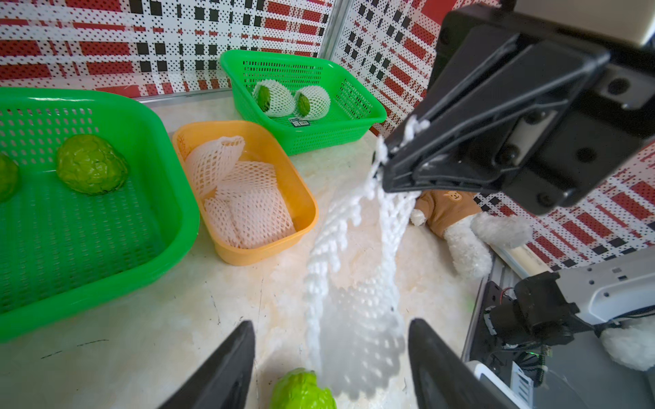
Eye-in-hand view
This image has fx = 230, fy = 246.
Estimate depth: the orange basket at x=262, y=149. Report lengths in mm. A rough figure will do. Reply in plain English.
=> The distance from the camera to the orange basket at x=262, y=149 is 449 mm.
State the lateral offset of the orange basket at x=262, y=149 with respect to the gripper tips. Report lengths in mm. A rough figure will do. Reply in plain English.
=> The sideways correction needed to align the end effector with the orange basket at x=262, y=149 is 132 mm left.
